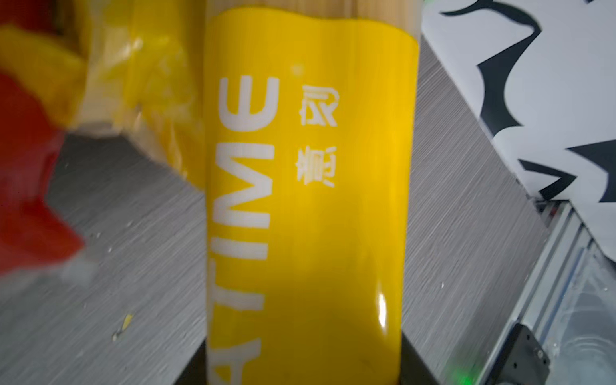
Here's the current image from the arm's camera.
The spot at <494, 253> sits 37.9 cm from the camera.
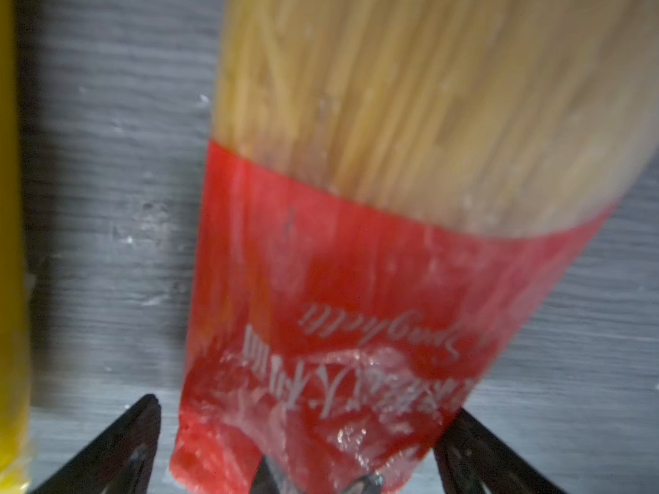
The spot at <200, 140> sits 6.5 cm from the camera.
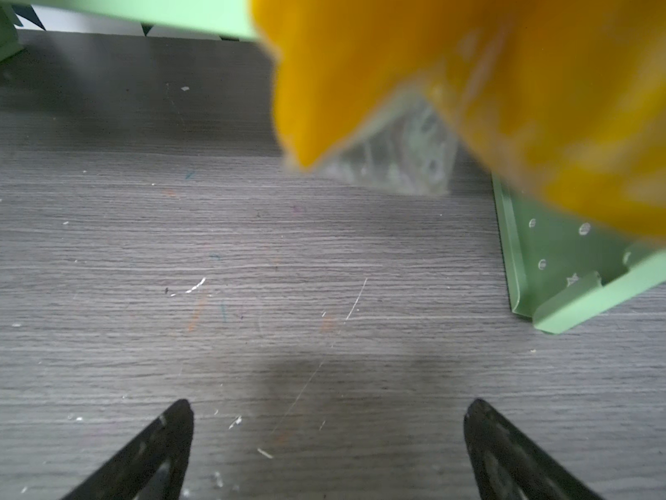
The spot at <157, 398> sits 12.8 cm from the camera.
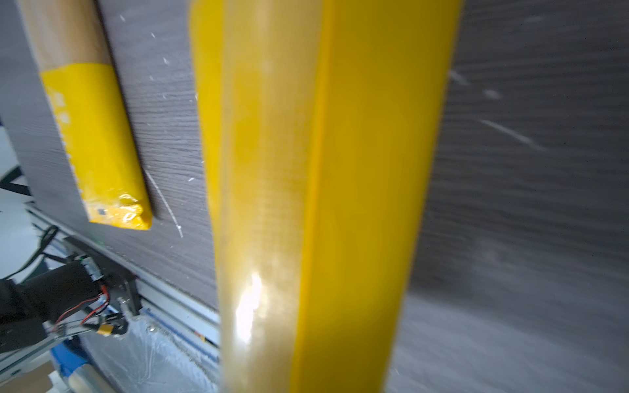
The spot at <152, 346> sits 31.1 cm from the camera.
